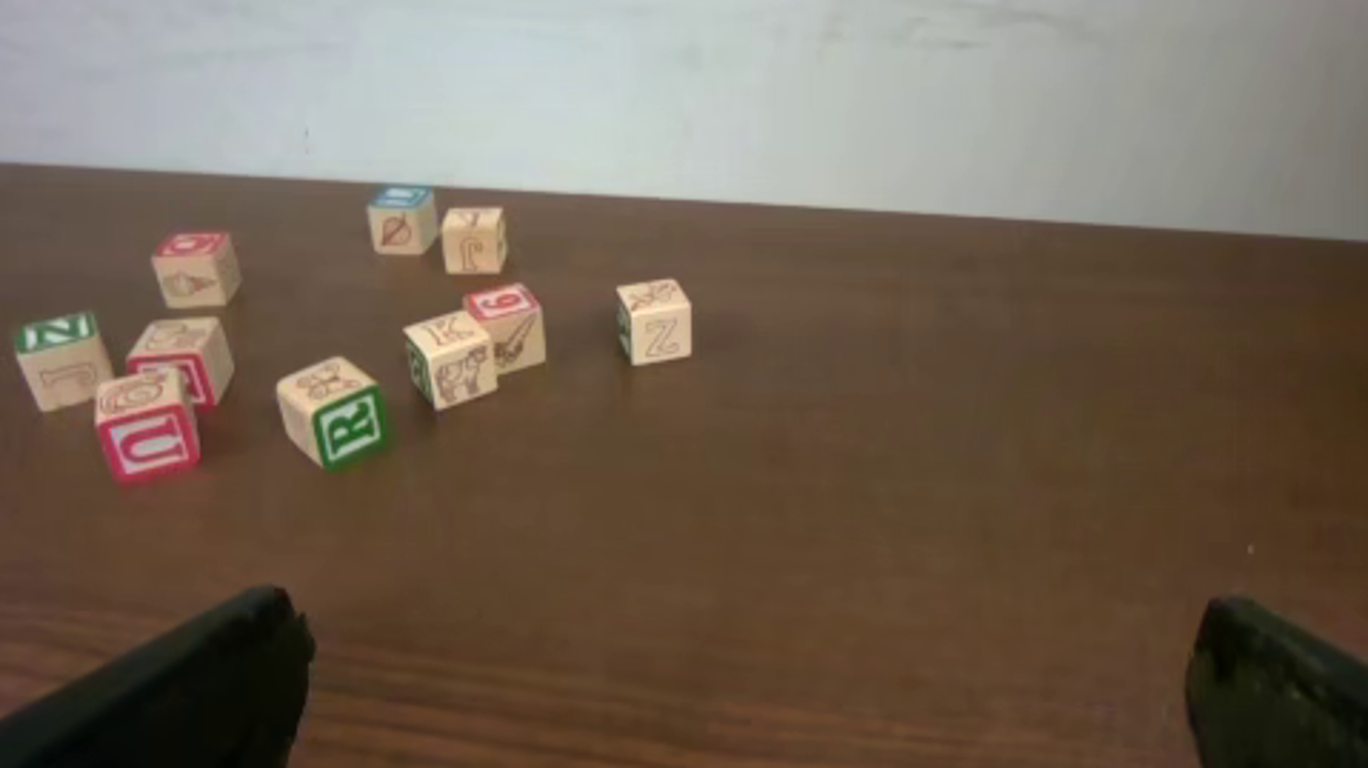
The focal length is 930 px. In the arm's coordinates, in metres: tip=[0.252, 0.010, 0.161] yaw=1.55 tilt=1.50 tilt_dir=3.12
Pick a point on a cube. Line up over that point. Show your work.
Cube: pixel (61, 355)
Going straight down, the gripper lands: below the picture
Error right in the picture ≈ -0.303 m
Error up in the picture ≈ 0.278 m
Picture right, in the arm's axes = (cos(yaw), sin(yaw)) = (cos(1.55), sin(1.55)) = (0.021, 1.000)
Picture up, in the arm's axes = (-sin(yaw), cos(yaw)) = (-1.000, 0.021)
Move = error right × picture right + error up × picture up = -0.303 × (0.021, 1.000) + 0.278 × (-1.000, 0.021) = (-0.284, -0.297) m
Goal = tip + move = (0.252, 0.010) + (-0.284, -0.297) = (-0.032, -0.287) m
Distance to move = √((-0.284)² + (-0.297)²) = 0.411 m
Lined up to begin with (within 0.02 m)? 0.411 ≥ 0.02, so no
